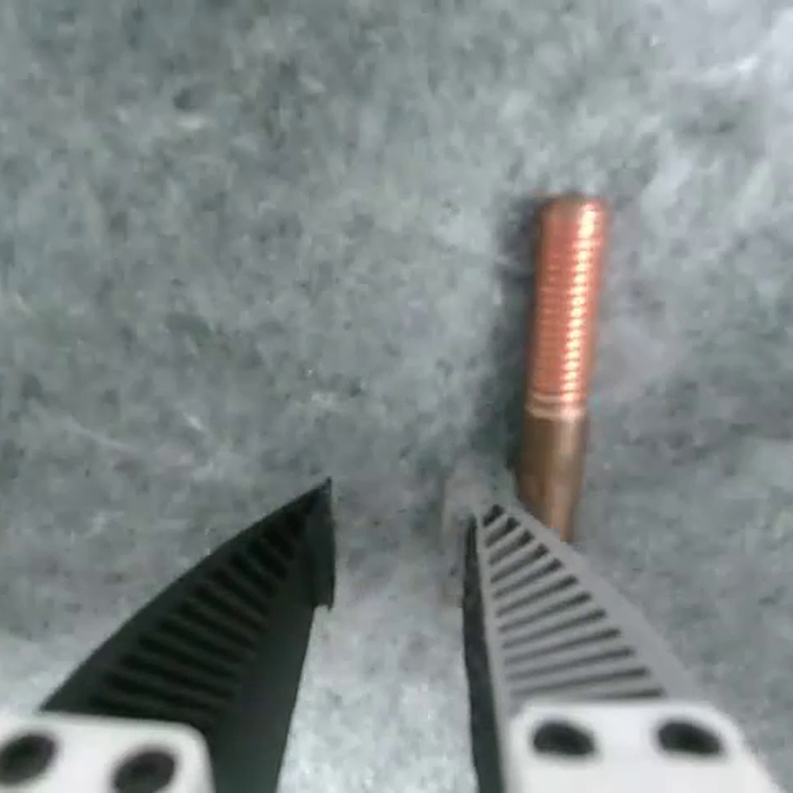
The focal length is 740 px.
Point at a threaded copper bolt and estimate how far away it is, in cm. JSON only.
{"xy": [570, 218], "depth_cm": 9.6}
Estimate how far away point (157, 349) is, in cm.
11.5
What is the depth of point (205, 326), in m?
0.113
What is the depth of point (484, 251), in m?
0.104
